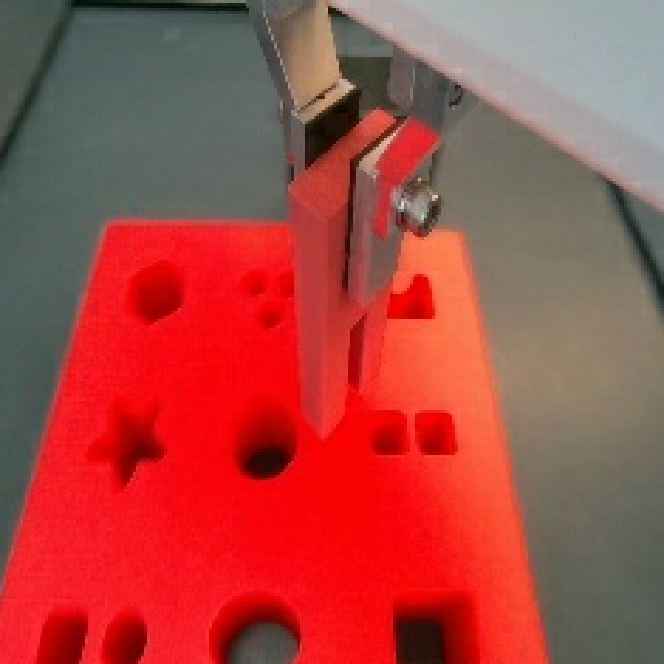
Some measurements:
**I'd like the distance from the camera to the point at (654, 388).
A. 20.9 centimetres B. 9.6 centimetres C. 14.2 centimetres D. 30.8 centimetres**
D. 30.8 centimetres

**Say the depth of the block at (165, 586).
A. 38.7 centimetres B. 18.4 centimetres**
B. 18.4 centimetres

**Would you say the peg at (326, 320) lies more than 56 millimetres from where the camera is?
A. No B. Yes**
B. Yes

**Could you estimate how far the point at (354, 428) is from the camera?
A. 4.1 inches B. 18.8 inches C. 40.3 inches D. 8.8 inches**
D. 8.8 inches

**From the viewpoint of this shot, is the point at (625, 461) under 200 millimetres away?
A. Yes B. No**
B. No

